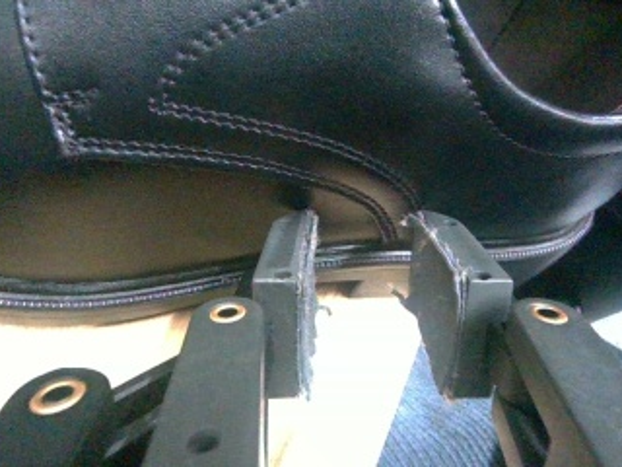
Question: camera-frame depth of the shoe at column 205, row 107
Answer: Approximately 7.8cm.

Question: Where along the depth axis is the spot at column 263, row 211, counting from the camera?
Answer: Approximately 9.7cm.

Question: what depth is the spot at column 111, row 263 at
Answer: Approximately 9.7cm.

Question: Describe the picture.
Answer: A dark two-jawed gripper is in front of a black leather item with decorative stitching, with some blue fabric visible below.

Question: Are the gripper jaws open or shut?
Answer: The gripper jaws are open, with a gap between them.

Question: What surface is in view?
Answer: A pale, brightly lit surface

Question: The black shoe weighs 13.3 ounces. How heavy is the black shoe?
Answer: The black shoe weighs 13.3 ounces.

